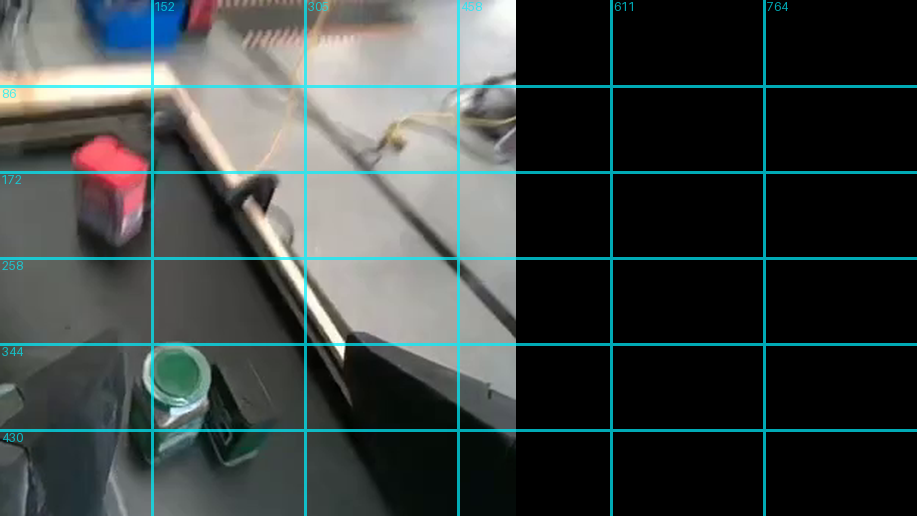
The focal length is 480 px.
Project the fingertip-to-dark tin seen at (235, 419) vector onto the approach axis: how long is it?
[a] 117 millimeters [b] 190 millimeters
b
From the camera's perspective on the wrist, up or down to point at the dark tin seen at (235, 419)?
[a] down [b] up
a
